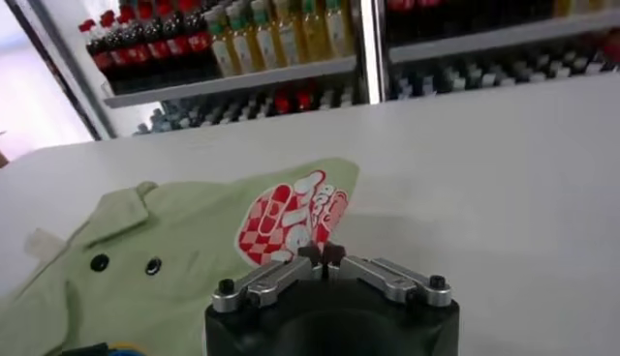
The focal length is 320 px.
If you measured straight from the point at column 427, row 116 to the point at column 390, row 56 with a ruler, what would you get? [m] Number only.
0.557
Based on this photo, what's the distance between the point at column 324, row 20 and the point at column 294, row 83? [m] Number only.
0.297
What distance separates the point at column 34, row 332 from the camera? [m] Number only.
0.268
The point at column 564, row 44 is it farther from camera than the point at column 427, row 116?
Yes
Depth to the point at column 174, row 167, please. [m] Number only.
0.449
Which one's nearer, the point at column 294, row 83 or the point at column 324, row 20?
point at column 324, row 20
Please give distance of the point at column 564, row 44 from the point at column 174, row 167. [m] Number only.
1.247
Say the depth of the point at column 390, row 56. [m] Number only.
0.906
